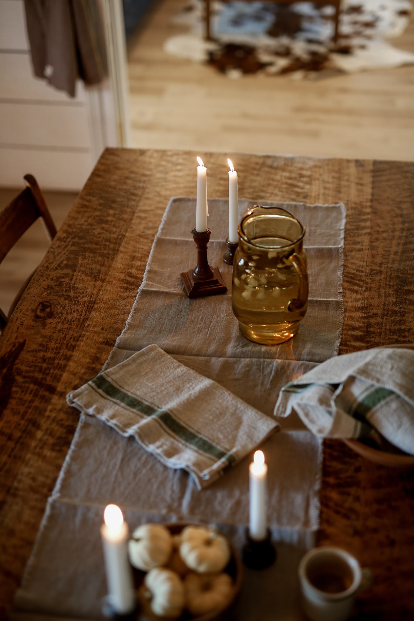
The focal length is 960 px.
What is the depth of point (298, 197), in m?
2.041
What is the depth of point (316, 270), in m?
1.819
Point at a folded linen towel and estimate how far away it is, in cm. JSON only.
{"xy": [174, 413], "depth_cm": 150.1}
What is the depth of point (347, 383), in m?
1.415
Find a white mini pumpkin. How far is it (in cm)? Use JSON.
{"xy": [204, 549], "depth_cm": 121.8}
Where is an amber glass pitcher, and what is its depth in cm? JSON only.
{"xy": [270, 276], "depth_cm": 158.3}
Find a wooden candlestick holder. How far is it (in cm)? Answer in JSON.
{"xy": [202, 271], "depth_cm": 176.0}
